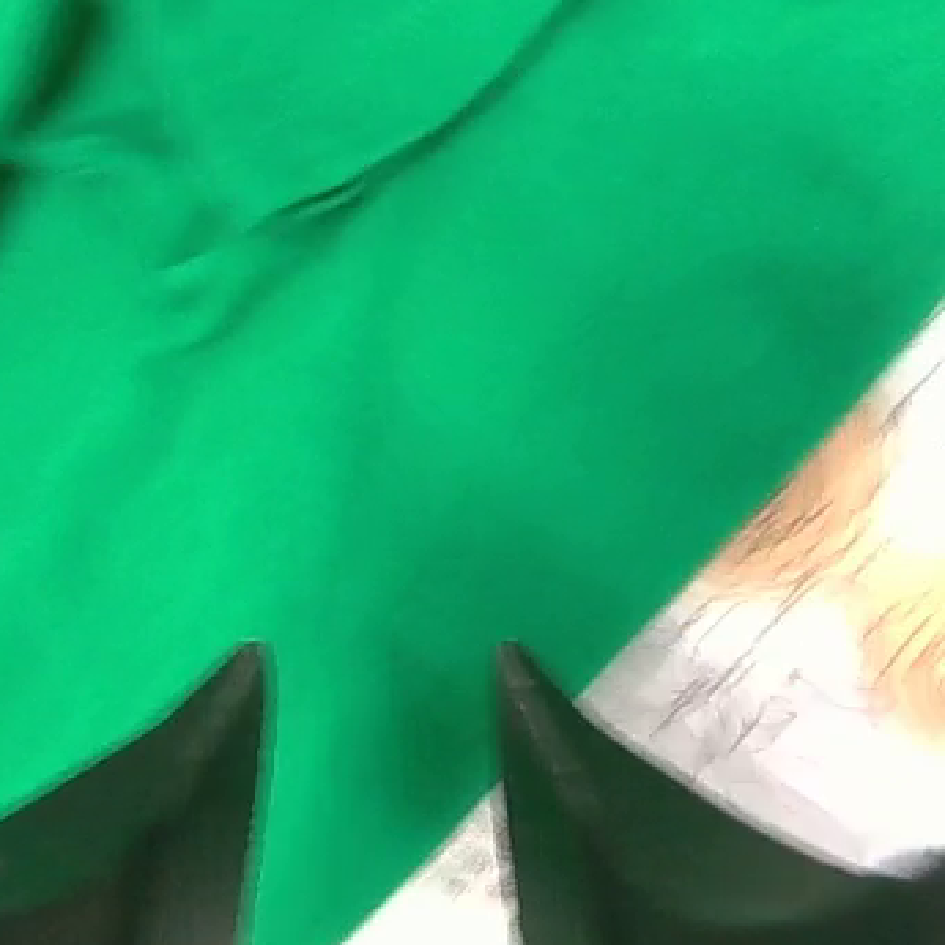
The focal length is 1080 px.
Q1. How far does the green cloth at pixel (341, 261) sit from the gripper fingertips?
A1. Approx. 7.1 cm

